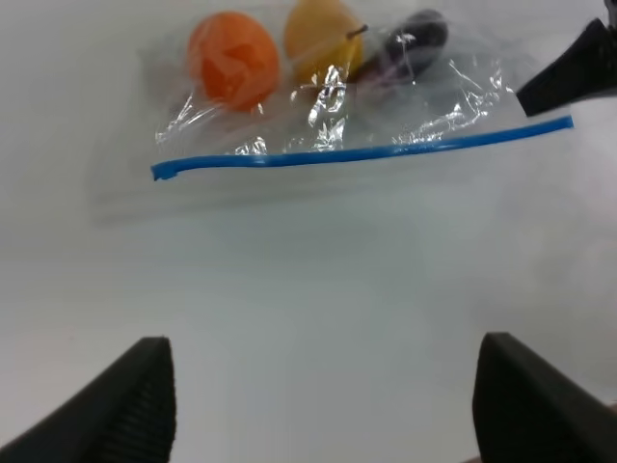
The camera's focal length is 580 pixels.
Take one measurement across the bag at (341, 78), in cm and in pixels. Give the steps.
Physical size ~ 36.9 cm
Endpoints: (150, 97), (532, 60)
Size in the image = sqrt((532 - 150)**2 + (97 - 60)**2) = 384 px
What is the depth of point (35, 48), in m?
0.509
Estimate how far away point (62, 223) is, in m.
0.423
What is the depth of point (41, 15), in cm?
53.8
